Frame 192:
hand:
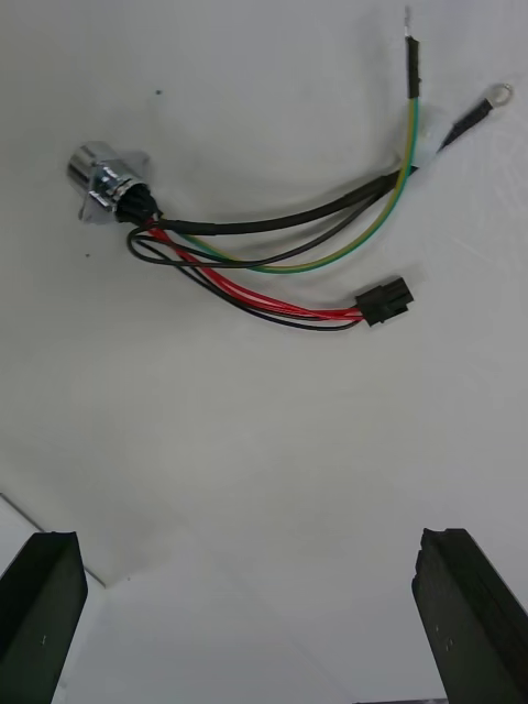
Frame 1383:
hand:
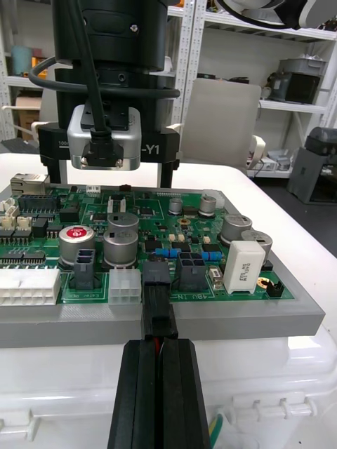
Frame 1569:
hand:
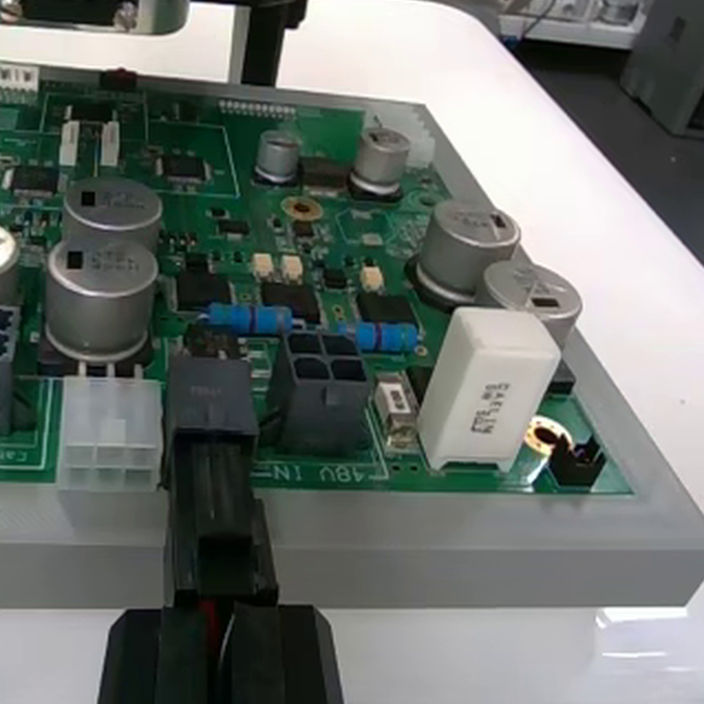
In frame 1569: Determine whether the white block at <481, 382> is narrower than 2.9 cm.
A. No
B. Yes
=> B
